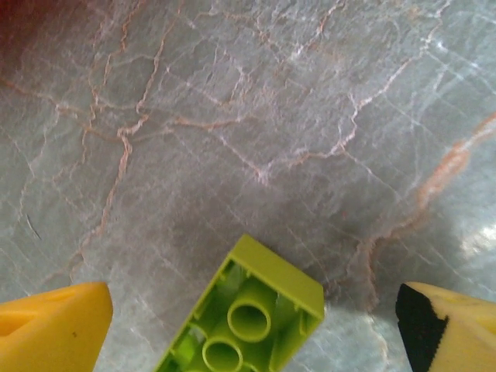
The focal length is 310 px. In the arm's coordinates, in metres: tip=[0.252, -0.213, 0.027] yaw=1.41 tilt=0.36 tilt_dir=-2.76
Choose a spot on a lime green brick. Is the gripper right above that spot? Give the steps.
Lime green brick: pixel (245, 313)
Spot straight below the gripper: (248, 299)
Gap right in the picture ≈ -0.001 m
Gap up in the picture ≈ -0.005 m
Picture right, in the arm's axes = (cos(yaw), sin(yaw)) = (cos(1.41), sin(1.41)) = (0.160, 0.987)
Picture up, in the arm's axes = (-sin(yaw), cos(yaw)) = (-0.987, 0.160)
Move = gap right * picture right + gap up * picture up = -0.001 * (0.160, 0.987) + (-0.005) * (-0.987, 0.160) = (0.005, -0.002) m
New position = tip + move = (0.252, -0.213) + (0.005, -0.002) = (0.257, -0.215) m
Length of the move = sqrt(0.005^2 + (-0.002)^2) = 0.005 m
Lined up (within 0.02 m)? 0.005 < 0.02, so yes
